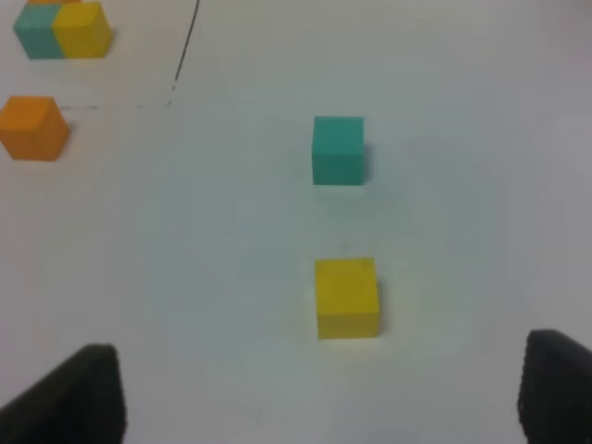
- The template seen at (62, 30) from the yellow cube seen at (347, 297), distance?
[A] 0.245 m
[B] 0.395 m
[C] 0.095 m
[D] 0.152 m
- B
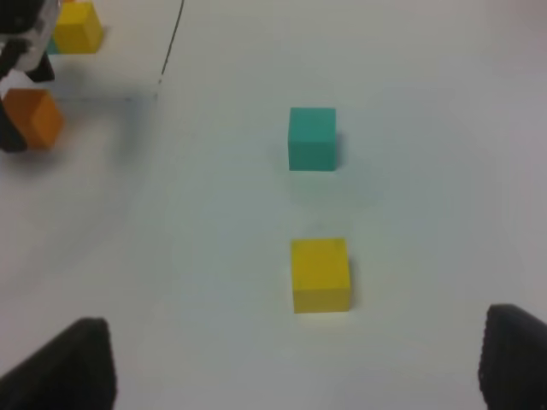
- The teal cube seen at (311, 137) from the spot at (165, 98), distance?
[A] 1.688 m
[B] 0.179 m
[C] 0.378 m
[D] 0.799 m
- B
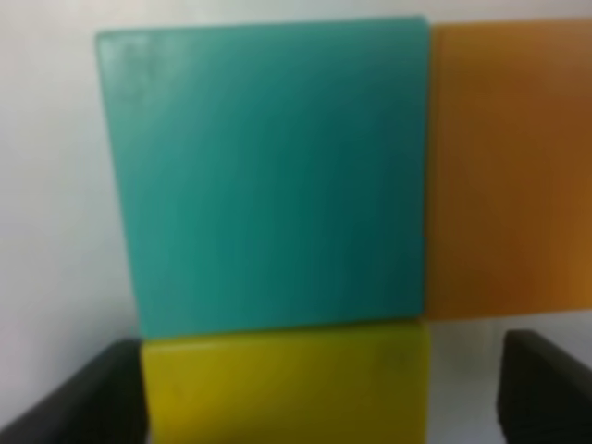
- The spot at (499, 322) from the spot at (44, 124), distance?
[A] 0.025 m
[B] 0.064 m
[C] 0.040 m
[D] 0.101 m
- D
